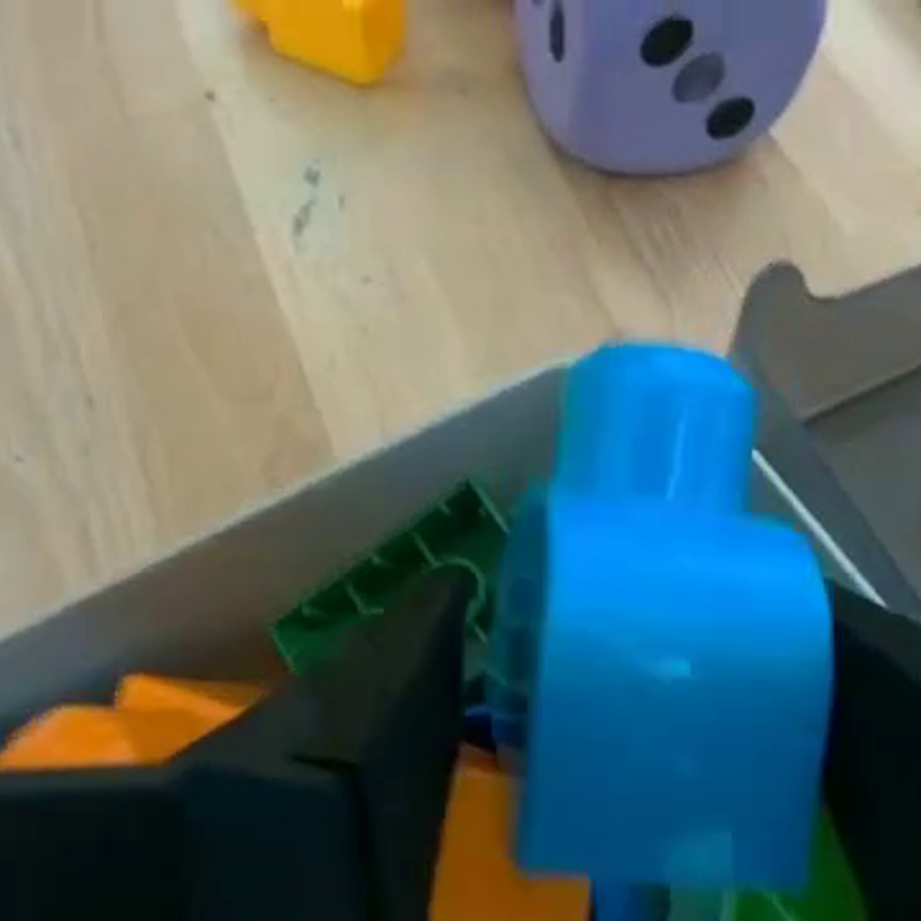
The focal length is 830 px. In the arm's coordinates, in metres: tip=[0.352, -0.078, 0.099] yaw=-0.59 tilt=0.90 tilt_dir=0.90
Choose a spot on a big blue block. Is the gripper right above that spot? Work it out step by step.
Big blue block: pixel (656, 615)
Spot straight below the gripper: (630, 606)
Gap right in the picture ~ -0.002 m
Gap up in the picture ~ -0.011 m
Picture right, in the arm's axes = (cos(yaw), sin(yaw)) = (cos(-0.59), sin(-0.59)) = (0.831, -0.556)
Picture up, in the arm's axes = (-sin(yaw), cos(yaw)) = (0.556, 0.831)
Move = gap right * picture right + gap up * picture up = -0.002 * (0.831, -0.556) + (-0.011) * (0.556, 0.831) = (-0.008, -0.008) m
Goal = tip + move = (0.352, -0.078) + (-0.008, -0.008) = (0.344, -0.086) m
Distance to move = sqrt((-0.008)**2 + (-0.008)**2) = 0.011 m
Lined up (within 0.02 m)? 0.011 < 0.02, so yes
